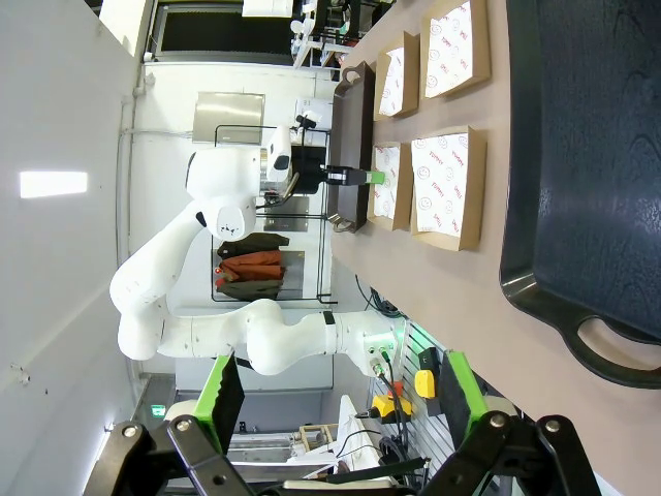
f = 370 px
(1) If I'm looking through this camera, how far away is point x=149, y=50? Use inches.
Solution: 147.6
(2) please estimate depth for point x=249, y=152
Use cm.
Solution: 60.7
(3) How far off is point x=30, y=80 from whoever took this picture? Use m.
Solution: 1.648
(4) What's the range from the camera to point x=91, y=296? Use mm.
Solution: 2934
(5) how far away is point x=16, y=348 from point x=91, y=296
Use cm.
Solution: 128.9
